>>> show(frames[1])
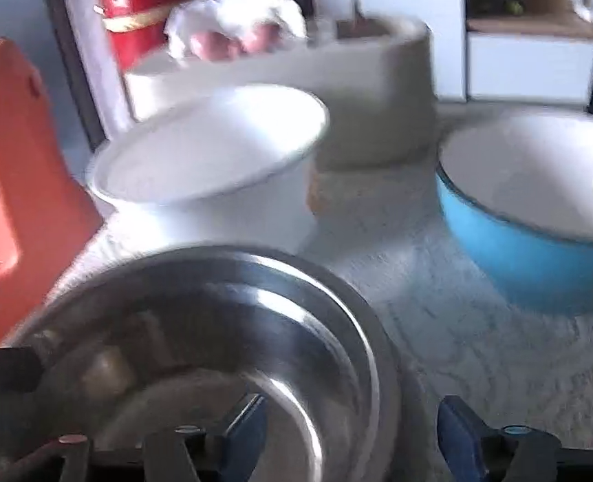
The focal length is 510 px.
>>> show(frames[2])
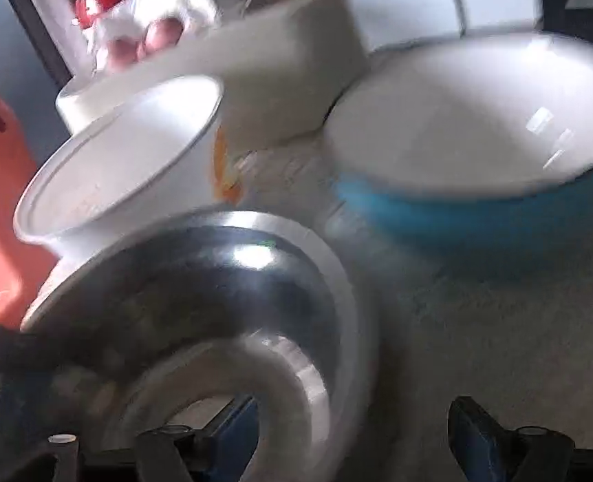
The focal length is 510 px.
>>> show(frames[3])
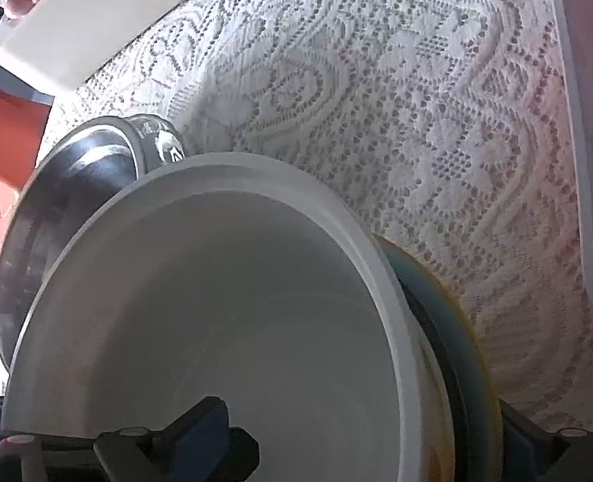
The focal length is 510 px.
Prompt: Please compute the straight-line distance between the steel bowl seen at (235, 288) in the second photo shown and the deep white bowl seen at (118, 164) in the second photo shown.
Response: About 205 mm

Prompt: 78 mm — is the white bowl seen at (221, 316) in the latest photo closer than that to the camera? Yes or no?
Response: No

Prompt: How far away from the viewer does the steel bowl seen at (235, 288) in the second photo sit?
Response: About 184 mm

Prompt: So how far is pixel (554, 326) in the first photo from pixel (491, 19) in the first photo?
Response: About 1477 mm

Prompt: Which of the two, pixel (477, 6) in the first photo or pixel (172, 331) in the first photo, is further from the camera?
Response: Pixel (477, 6) in the first photo

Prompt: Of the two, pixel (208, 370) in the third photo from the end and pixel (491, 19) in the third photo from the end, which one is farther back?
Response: Pixel (491, 19) in the third photo from the end

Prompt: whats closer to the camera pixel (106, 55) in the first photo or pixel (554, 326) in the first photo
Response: Pixel (554, 326) in the first photo

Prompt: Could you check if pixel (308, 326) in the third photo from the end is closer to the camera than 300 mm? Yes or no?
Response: Yes

